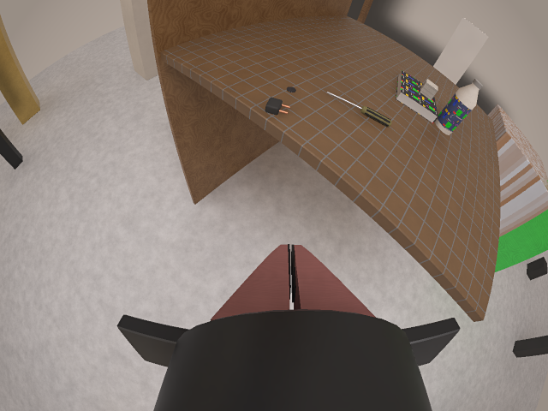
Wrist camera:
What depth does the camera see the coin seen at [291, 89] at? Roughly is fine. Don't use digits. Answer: Seventeen inches
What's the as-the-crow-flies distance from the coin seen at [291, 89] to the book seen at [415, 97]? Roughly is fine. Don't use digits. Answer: Fourteen inches
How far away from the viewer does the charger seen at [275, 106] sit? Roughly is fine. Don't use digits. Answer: Fifteen inches
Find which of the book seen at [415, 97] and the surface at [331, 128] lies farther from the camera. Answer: The book seen at [415, 97]
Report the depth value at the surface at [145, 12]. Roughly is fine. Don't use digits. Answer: Forty-seven inches
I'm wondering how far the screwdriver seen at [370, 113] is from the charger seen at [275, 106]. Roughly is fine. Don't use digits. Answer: Eight inches
